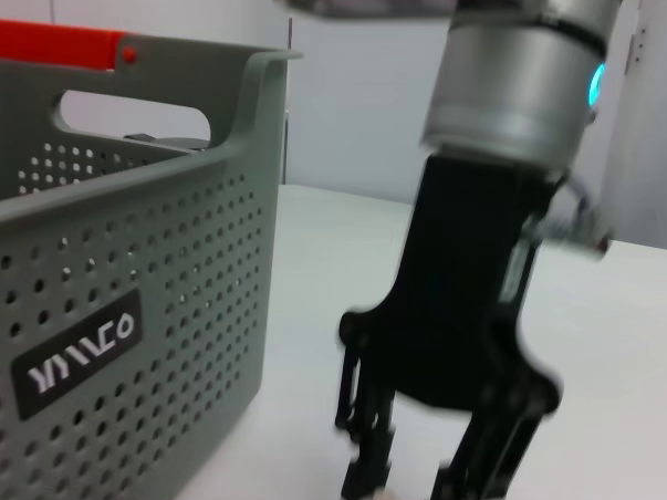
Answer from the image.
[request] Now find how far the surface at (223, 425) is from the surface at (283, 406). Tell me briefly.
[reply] Around 5.2 centimetres, point to point.
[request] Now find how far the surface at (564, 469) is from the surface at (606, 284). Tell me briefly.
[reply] Around 30.1 centimetres, point to point.
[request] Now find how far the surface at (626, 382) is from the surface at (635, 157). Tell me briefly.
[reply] Around 38.5 centimetres, point to point.
